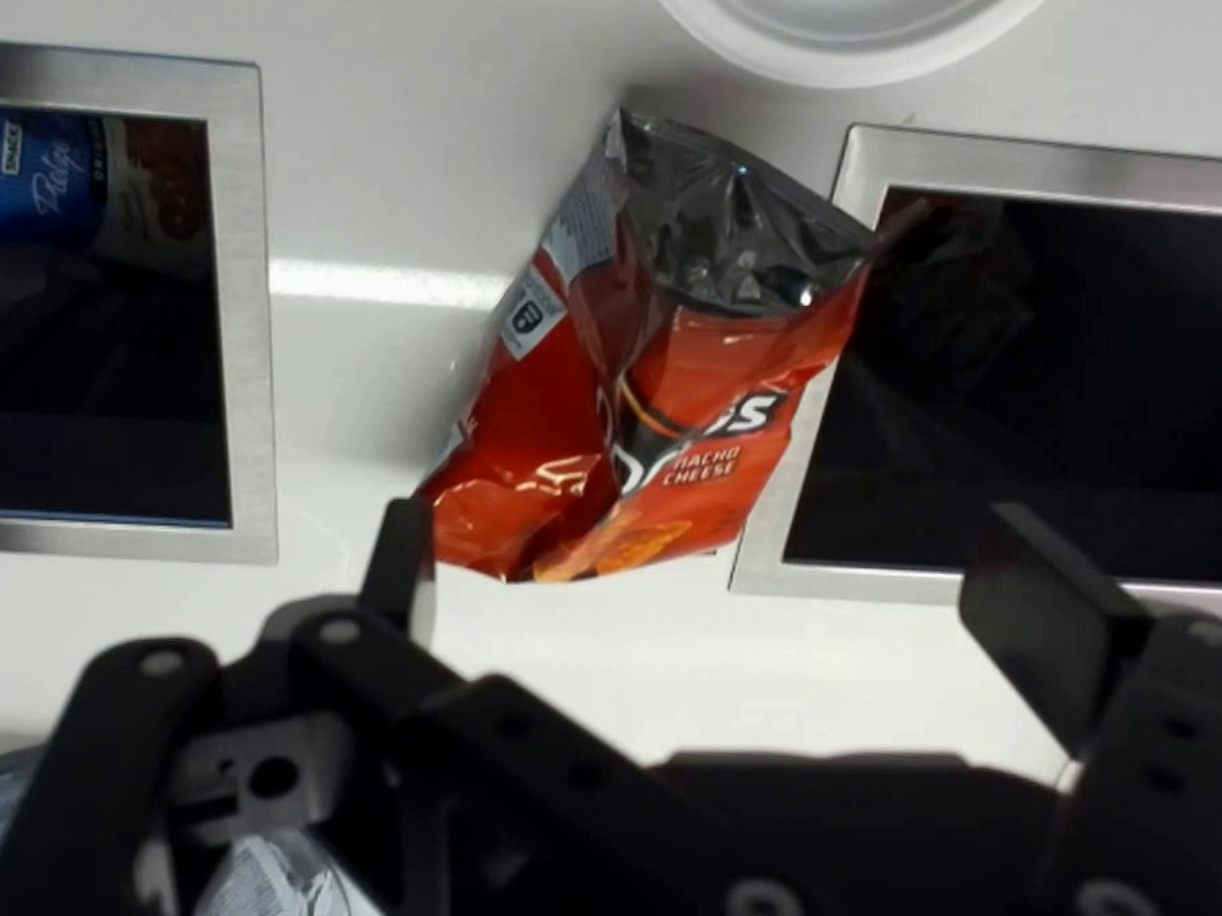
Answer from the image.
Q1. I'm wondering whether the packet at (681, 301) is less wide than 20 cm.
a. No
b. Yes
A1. b.

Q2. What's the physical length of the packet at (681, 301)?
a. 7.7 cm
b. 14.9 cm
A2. b.

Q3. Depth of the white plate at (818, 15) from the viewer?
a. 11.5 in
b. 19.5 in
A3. a.

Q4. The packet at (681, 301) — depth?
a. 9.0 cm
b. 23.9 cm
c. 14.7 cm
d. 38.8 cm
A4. b.

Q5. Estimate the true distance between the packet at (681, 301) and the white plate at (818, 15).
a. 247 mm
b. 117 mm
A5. b.

